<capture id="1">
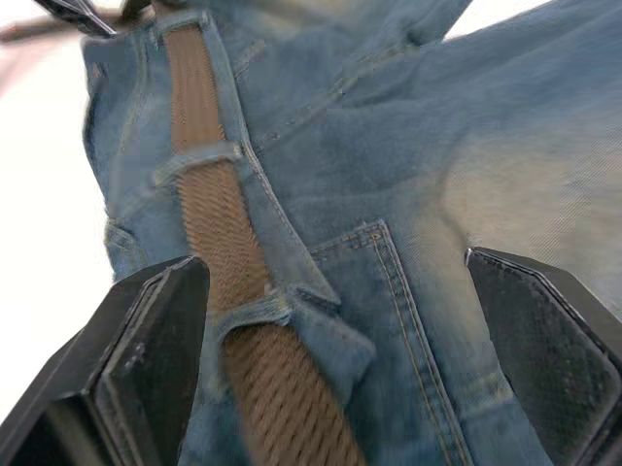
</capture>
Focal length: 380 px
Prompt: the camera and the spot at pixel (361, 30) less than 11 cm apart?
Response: no

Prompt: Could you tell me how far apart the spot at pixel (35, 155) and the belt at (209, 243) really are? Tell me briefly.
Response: That's roughly 24.8 cm.

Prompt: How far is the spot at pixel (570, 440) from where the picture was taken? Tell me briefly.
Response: About 6.6 cm.

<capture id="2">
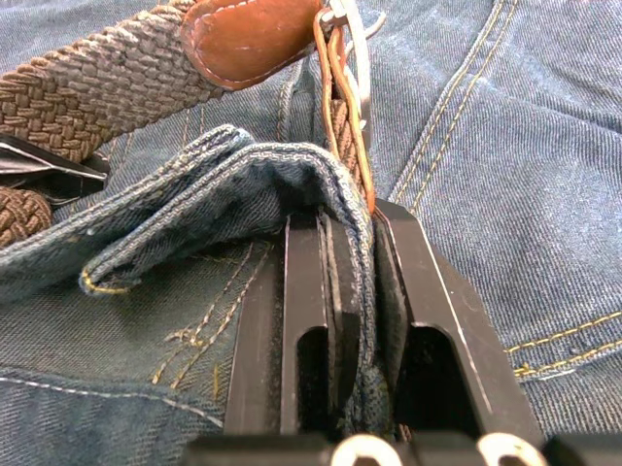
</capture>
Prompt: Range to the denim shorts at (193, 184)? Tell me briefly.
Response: Somewhere near 7.8 cm.

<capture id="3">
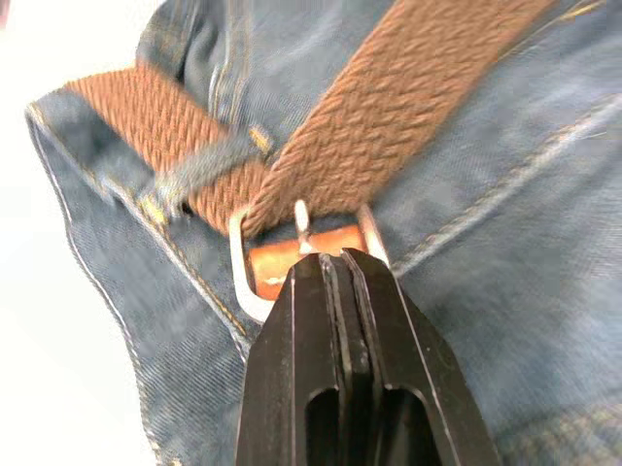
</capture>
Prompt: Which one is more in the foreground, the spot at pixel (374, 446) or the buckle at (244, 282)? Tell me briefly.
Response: The spot at pixel (374, 446), by the look of it.

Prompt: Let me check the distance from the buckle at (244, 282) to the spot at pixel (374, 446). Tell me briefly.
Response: Approximately 5.1 cm.

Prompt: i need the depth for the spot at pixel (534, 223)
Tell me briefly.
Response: Estimated at 9.8 cm.

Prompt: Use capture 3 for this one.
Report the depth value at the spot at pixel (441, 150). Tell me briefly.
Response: The depth is 10.9 cm.

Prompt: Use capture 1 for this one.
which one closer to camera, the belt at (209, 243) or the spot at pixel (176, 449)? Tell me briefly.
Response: That would be the spot at pixel (176, 449).

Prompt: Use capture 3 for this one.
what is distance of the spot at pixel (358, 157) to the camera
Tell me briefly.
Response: The spot at pixel (358, 157) sits about 10.5 cm away.

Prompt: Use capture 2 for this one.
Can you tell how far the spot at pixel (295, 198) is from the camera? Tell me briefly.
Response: The camera is 8.3 cm from the spot at pixel (295, 198).

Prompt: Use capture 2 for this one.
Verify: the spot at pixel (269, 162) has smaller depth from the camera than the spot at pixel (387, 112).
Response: yes

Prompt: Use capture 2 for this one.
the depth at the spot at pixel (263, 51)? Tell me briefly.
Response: Approximately 9.9 cm.

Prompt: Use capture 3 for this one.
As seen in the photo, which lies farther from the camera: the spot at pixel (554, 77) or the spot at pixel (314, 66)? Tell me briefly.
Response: The farther one is the spot at pixel (314, 66).

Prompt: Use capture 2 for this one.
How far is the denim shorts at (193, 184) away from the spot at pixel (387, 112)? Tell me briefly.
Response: 7.4 cm

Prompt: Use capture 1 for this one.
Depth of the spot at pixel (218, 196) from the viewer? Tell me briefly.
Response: I'd say 19.0 cm.

